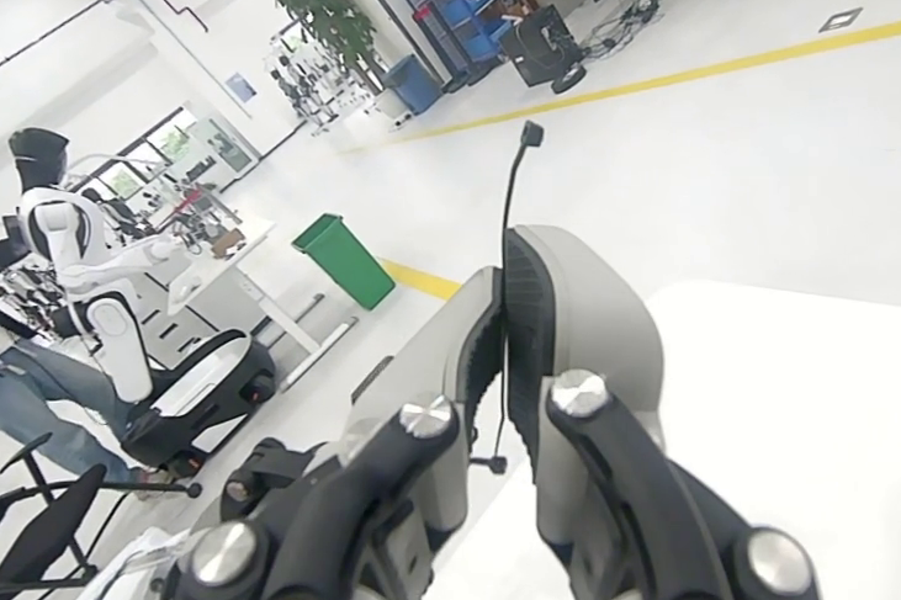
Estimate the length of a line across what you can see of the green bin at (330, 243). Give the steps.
Actual span ≈ 48.7 cm
Edges: (311, 225), (383, 297)
Span in pixels = √((383 - 311)² + (297 - 225)²) = 102 px
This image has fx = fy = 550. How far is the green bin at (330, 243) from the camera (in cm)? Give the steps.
Depth = focal length · actual span / span in pixels = 550 · 48.7 / 102 = 262.6 cm
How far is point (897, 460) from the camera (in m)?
0.324
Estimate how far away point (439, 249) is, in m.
2.801
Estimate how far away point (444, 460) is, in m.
0.082
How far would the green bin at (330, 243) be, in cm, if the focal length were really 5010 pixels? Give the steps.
Depth = focal length · actual span / span in pixels = 5010 · 48.7 / 102 = 2392.0 cm
